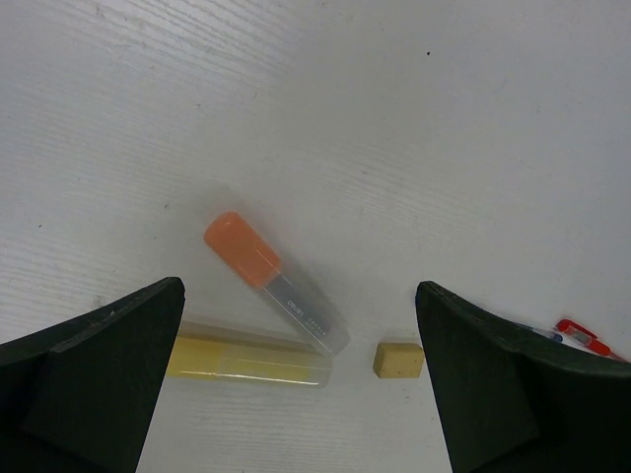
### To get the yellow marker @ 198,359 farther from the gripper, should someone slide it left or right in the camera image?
Left

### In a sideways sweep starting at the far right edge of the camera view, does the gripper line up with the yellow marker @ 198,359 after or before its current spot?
After

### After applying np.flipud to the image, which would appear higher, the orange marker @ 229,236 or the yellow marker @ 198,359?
The yellow marker

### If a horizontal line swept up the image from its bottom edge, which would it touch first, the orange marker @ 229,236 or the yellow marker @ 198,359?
The yellow marker

